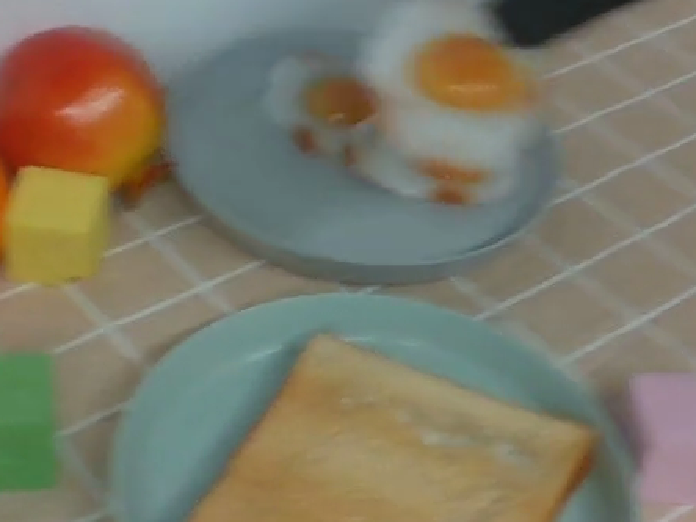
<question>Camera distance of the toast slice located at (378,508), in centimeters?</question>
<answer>49.7 centimeters.</answer>
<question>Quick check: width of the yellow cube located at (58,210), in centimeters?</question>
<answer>4.3 centimeters.</answer>
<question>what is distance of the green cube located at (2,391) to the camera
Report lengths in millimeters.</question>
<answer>505 millimeters.</answer>
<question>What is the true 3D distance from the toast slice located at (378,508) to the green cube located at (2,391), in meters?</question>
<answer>0.140 meters.</answer>
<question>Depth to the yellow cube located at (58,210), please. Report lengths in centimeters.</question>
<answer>57.6 centimeters.</answer>
